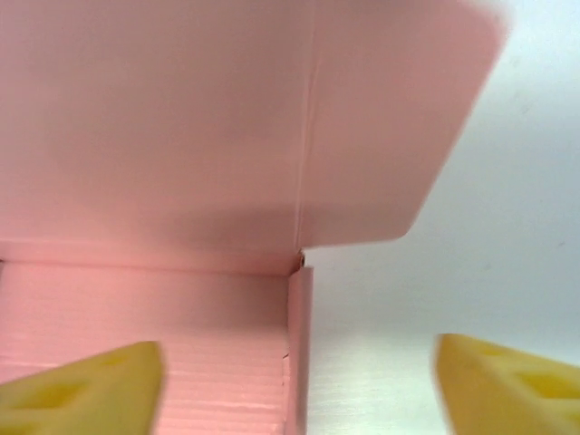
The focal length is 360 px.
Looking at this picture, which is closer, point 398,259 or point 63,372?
point 63,372

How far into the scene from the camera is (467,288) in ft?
0.547

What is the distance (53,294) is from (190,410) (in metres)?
0.083

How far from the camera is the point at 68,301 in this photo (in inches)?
6.39

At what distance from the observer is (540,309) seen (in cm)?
16.5

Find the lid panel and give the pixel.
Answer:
[182, 119]

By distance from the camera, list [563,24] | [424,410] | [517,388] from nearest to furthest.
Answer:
[517,388] < [424,410] < [563,24]

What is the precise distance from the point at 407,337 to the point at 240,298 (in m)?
0.079

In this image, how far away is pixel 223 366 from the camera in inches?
6.21

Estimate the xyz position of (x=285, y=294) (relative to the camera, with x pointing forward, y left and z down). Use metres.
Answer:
(0.165, 0.003, 0.036)

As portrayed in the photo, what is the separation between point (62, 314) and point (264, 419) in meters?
0.103

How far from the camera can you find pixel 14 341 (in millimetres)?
158

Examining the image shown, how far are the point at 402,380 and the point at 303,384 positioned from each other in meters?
0.045

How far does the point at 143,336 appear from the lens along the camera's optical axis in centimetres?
16.0

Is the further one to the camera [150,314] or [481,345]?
[150,314]

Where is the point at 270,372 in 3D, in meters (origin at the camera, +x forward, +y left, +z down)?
(0.157, 0.010, 0.069)

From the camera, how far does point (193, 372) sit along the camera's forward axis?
15.7 centimetres

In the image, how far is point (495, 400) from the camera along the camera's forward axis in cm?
6.9
